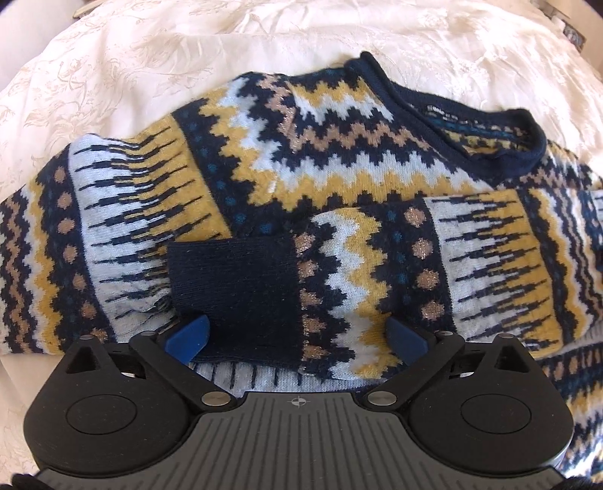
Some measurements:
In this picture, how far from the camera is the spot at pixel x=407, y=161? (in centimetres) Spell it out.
sixteen centimetres
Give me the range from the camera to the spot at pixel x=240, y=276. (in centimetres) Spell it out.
thirteen centimetres
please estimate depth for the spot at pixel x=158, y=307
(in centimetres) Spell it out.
thirteen centimetres
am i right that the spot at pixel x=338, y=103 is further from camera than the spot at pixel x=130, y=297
yes
